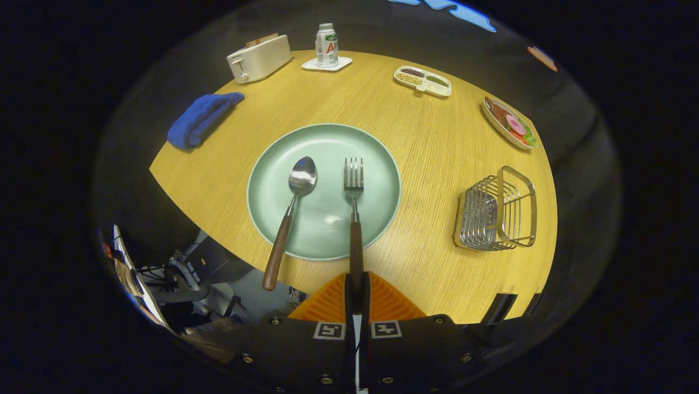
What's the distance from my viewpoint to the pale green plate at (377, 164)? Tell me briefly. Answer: The depth of the pale green plate at (377, 164) is 25.4 cm.
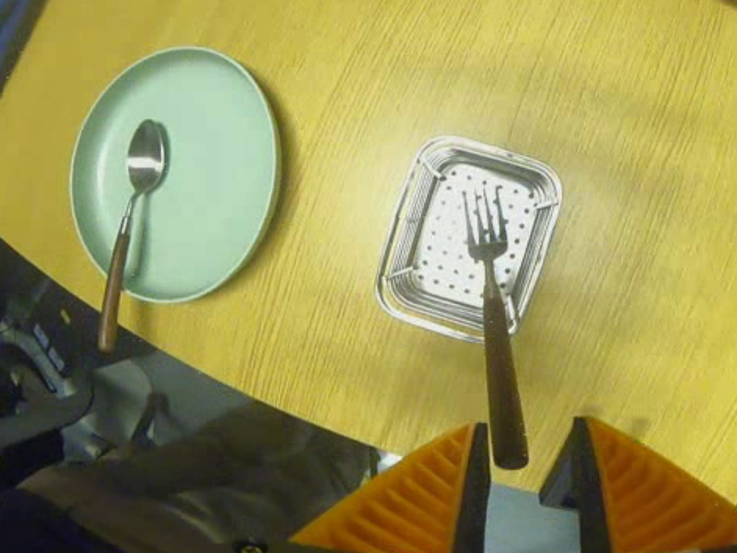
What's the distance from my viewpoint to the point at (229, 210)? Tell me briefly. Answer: The depth of the point at (229, 210) is 37.5 cm.
